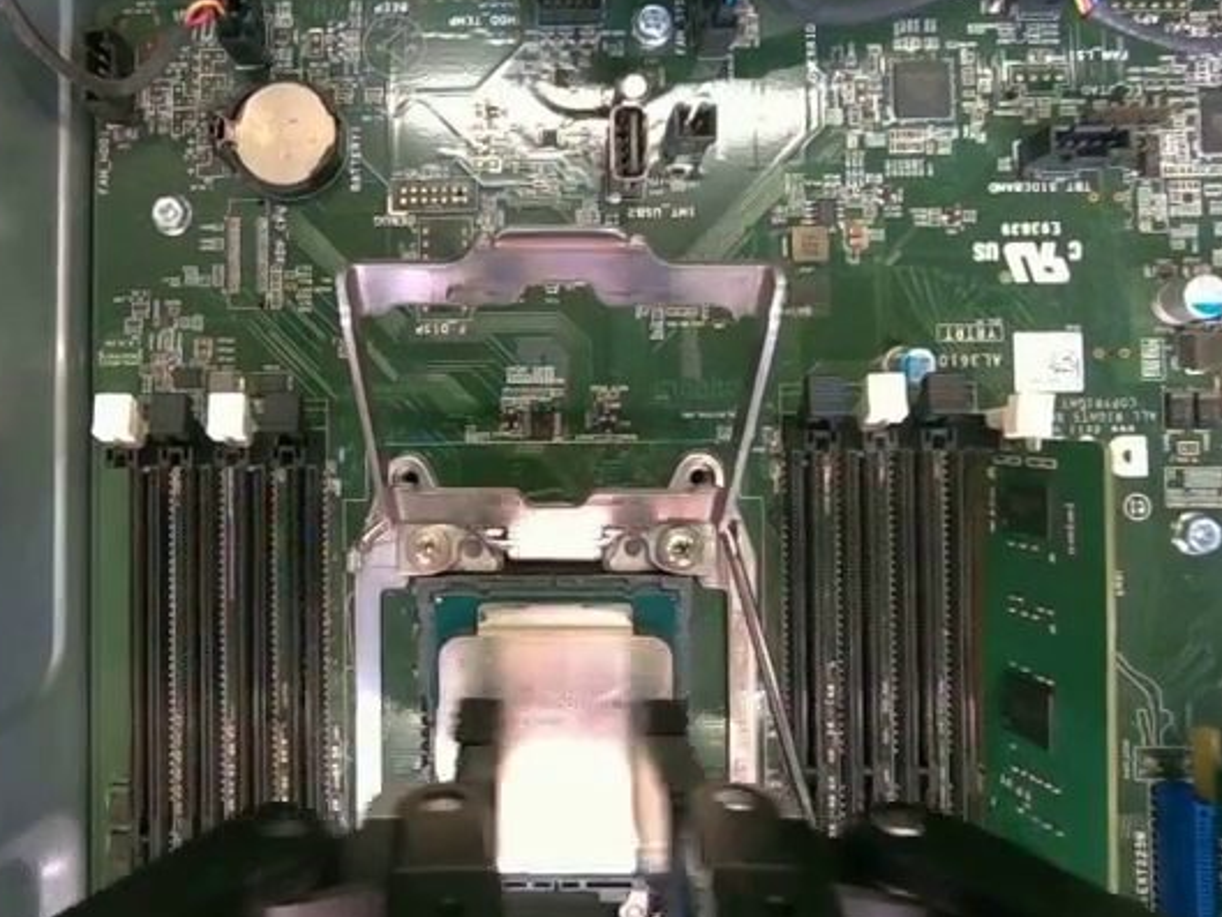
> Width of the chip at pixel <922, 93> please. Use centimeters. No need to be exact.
Maybe 1 cm.
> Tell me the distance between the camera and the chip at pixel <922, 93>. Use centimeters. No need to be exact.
17 cm.
